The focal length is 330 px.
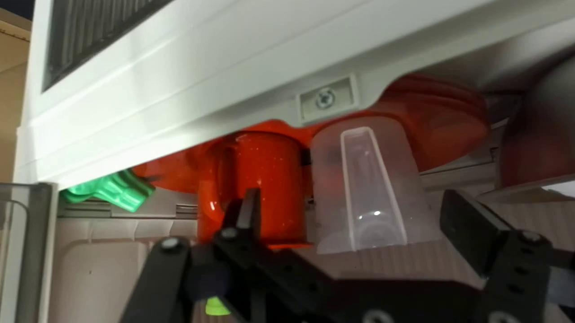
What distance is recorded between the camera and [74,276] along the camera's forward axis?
240 mm

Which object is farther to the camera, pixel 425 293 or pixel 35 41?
pixel 35 41

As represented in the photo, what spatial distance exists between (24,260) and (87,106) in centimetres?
9.6

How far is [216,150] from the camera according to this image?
0.216 metres

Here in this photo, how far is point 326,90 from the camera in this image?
104 mm

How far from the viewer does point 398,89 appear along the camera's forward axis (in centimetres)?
15.2

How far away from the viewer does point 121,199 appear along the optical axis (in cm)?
23.1

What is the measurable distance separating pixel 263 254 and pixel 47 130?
18.0 centimetres

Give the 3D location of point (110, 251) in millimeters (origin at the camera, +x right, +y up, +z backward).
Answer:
(-144, -73, -268)

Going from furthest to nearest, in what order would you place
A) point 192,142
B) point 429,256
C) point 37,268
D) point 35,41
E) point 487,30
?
point 429,256 → point 35,41 → point 37,268 → point 192,142 → point 487,30

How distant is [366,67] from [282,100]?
30 mm

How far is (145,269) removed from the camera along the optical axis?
0.097 meters

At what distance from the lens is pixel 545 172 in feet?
0.573

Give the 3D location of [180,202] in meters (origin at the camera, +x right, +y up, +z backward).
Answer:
(-0.105, -0.040, -0.323)

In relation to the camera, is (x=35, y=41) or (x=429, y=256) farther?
(x=429, y=256)

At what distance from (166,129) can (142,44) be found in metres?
0.049

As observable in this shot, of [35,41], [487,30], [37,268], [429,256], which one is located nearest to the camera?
[487,30]

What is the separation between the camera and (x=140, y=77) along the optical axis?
0.152m

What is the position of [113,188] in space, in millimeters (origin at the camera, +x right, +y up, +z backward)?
(-120, -19, -227)

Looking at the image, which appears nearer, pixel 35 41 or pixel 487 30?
pixel 487 30

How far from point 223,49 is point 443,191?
0.967 ft

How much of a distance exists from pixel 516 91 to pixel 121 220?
321 mm

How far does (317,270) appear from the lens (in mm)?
92
